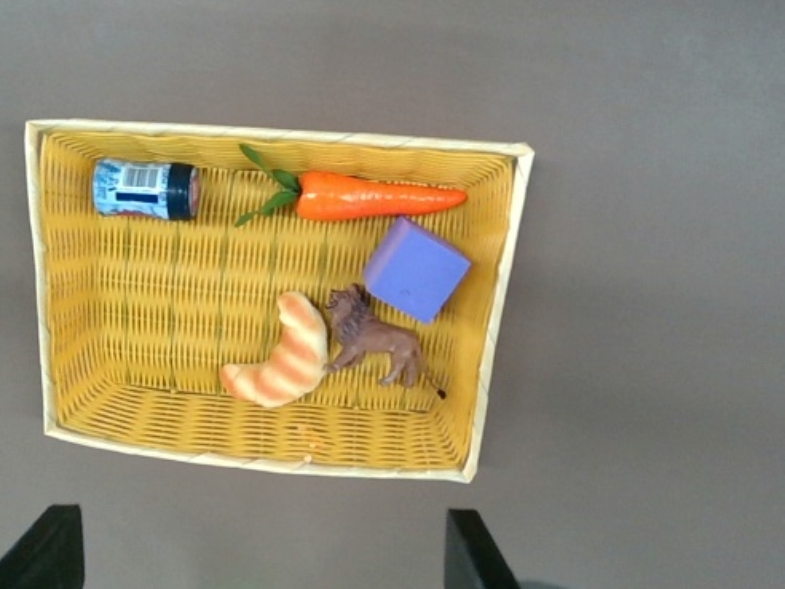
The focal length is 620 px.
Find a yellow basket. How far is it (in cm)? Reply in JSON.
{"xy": [150, 302], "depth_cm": 57.4}
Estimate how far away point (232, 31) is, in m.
0.505
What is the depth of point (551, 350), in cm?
57.0
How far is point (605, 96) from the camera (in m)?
0.506
